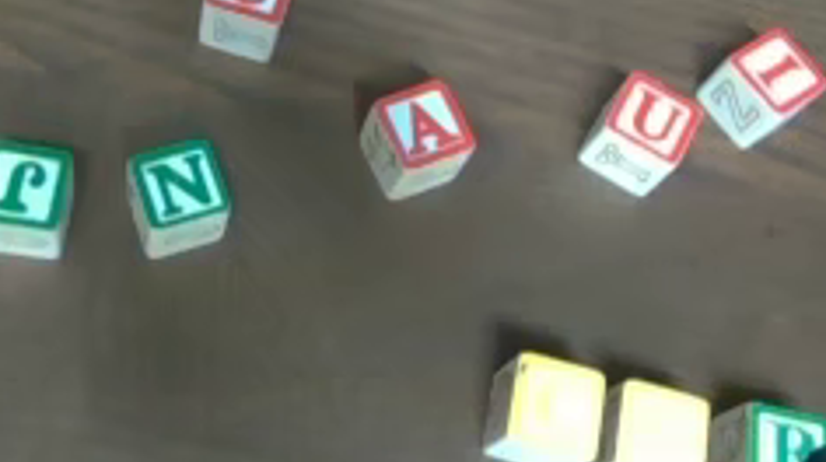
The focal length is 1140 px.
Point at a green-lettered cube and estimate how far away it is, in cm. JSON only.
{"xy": [26, 169], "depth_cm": 38.8}
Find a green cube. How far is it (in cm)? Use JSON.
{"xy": [768, 439], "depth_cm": 37.4}
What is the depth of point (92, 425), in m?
0.382
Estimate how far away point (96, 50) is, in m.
0.445
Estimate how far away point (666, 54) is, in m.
0.473
